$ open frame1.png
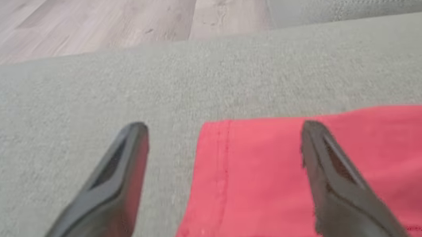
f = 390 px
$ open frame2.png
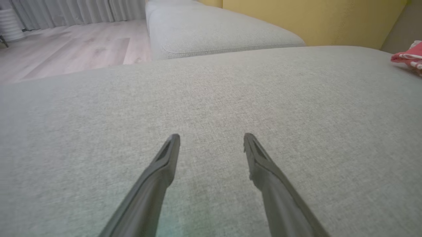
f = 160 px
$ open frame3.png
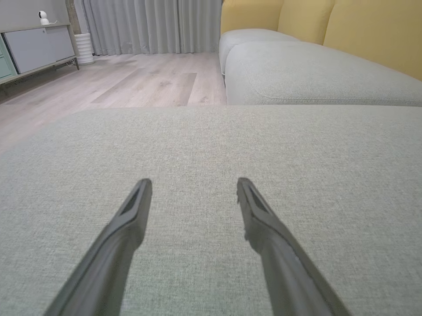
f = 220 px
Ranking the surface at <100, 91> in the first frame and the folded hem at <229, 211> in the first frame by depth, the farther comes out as the surface at <100, 91> in the first frame.
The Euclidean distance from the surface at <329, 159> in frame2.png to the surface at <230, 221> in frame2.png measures 0.09 meters.
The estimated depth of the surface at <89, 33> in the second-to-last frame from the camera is 2.09 meters.
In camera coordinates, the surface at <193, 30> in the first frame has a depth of 1.28 meters.
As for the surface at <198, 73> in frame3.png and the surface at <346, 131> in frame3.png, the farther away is the surface at <198, 73> in frame3.png.
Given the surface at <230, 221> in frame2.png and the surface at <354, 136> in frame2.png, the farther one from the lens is the surface at <354, 136> in frame2.png.
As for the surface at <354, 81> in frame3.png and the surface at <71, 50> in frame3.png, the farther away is the surface at <71, 50> in frame3.png.
